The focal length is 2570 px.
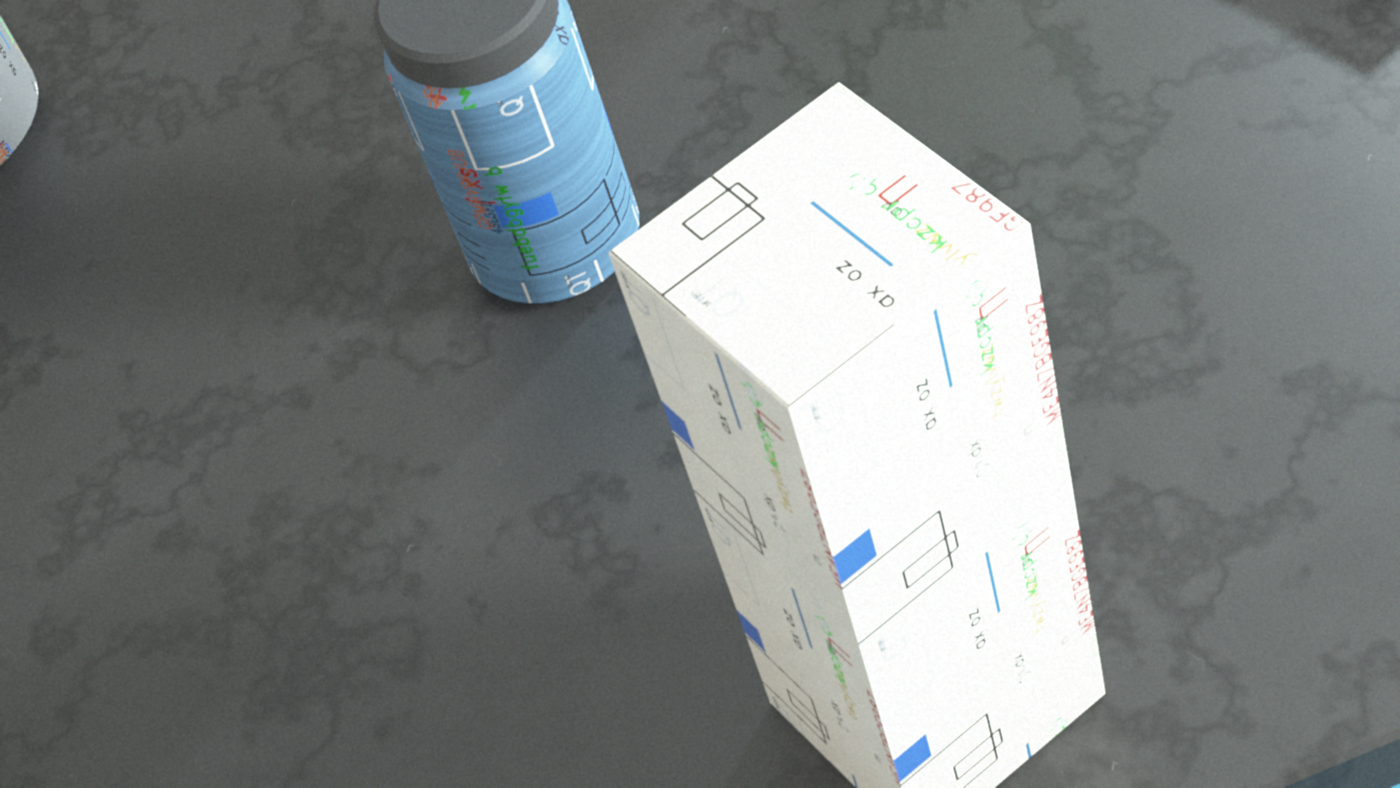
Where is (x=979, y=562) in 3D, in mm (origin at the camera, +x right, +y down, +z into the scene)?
(70, 42, 648)

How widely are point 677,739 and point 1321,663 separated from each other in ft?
0.612

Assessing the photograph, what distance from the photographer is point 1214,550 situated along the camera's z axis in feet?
2.486

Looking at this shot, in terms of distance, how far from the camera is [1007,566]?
0.658 m

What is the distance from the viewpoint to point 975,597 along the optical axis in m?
0.656

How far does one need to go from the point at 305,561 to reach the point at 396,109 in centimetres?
19.8

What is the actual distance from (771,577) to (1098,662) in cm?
11.4

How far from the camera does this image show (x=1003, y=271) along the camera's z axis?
580 millimetres

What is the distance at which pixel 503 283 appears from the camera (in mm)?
860

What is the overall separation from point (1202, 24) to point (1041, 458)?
301mm

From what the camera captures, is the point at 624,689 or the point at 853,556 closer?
the point at 853,556

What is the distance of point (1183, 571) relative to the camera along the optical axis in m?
0.756

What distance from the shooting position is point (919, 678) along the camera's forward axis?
662 mm

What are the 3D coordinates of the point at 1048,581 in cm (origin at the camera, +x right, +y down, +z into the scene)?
(9.2, 4.9, 67.6)

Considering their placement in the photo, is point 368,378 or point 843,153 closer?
point 843,153

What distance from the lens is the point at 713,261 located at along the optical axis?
588 mm

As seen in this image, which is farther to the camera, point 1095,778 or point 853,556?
point 1095,778
